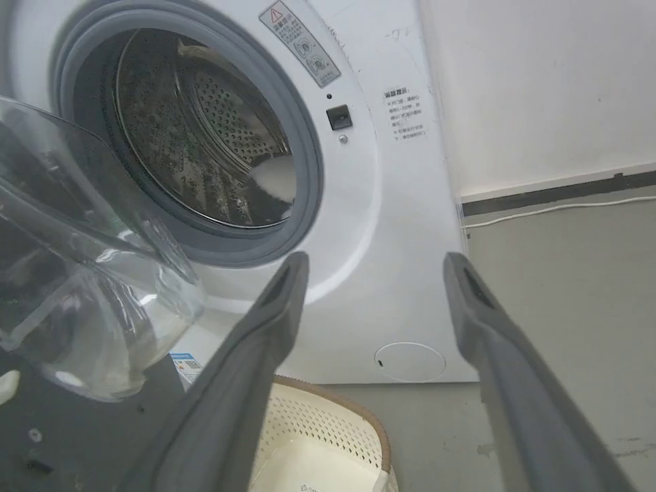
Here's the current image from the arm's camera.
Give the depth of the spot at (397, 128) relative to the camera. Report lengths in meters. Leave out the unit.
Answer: 0.309
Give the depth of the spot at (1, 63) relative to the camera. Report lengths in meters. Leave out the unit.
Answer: 0.386
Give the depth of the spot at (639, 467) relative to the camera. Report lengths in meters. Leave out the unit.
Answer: 0.374
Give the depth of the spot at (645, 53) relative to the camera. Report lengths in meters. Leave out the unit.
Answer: 0.606
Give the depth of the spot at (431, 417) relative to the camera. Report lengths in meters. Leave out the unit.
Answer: 0.540
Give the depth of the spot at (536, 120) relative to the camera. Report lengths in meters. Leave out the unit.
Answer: 0.747
